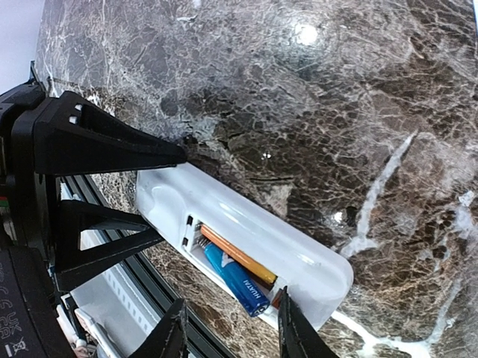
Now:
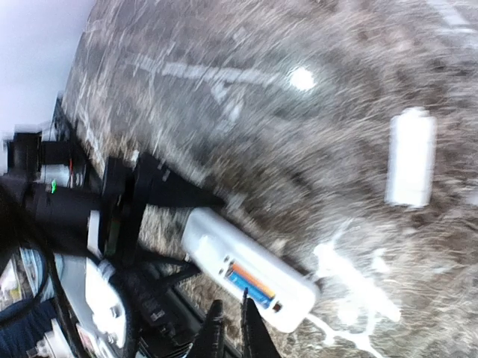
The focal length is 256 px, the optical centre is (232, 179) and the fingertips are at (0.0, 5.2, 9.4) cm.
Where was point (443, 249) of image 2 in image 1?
out of view
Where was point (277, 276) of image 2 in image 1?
[279, 251]
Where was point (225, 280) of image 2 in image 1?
[194, 255]
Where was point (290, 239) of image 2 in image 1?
[298, 184]
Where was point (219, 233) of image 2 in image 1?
[178, 181]
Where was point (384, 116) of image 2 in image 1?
out of view
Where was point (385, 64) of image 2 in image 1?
out of view
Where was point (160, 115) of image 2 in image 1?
[112, 35]
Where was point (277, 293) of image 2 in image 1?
[280, 275]
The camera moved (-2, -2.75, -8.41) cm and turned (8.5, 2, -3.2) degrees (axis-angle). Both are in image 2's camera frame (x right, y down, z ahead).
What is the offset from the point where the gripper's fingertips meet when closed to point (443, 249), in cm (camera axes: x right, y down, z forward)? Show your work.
In image 1: out of view, so can't triangulate
Depth ≈ 12.1 cm
Right of the camera ≈ 13.5 cm
Down from the camera ≈ 4.5 cm
From the fingertips = (right, down, depth) - fingertips = (13.5, 4.5, 12.1) - (0.0, 5.2, 9.4) = (13.5, -0.7, 2.7) cm
Between the fingers? no
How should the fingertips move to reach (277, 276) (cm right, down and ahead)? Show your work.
In image 1: (279, 251)
Lens distortion: too large to triangulate
Depth ≈ 17.6 cm
Right of the camera ≈ 3.3 cm
Down from the camera ≈ 7.1 cm
From the fingertips = (right, down, depth) - fingertips = (3.3, 7.1, 17.6) - (0.0, 5.2, 9.4) = (3.3, 1.9, 8.2) cm
Between the fingers? no
